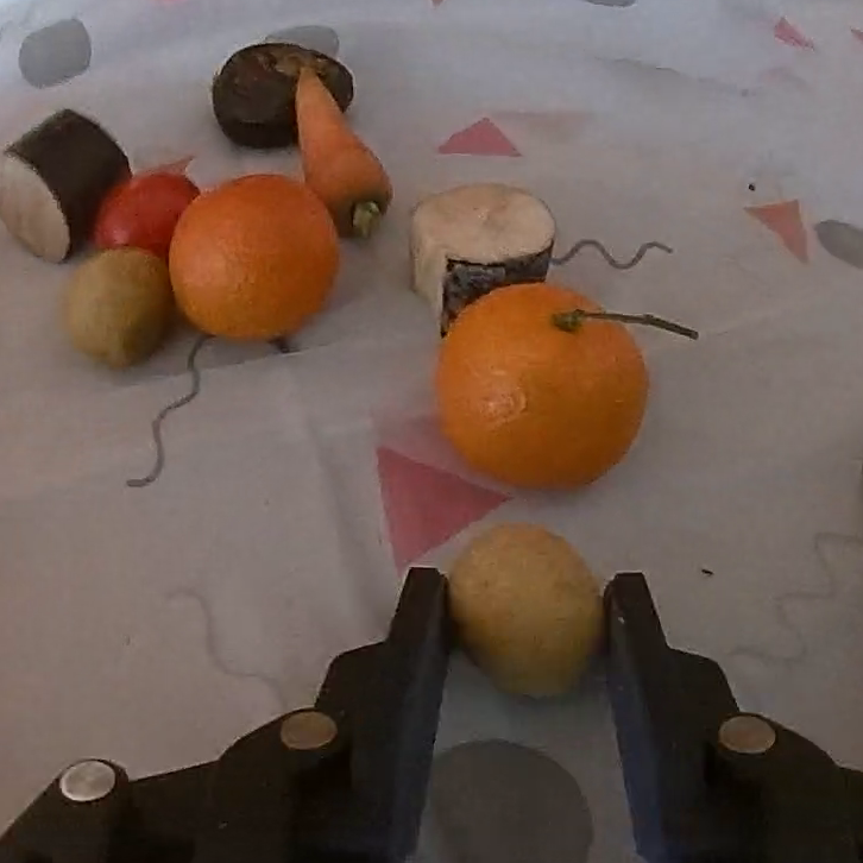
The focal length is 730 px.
If the image is read out row by row starting from the top, is the little yellow fruit at pixel column 526, row 609 reached after the oranges at pixel column 541, row 386?
Answer: yes
Ranked by vertical place in the image, with rank 1 nearest the top edge, which of the little yellow fruit at pixel column 526, row 609 or the oranges at pixel column 541, row 386 has the higher-numbered rank?
Answer: the little yellow fruit
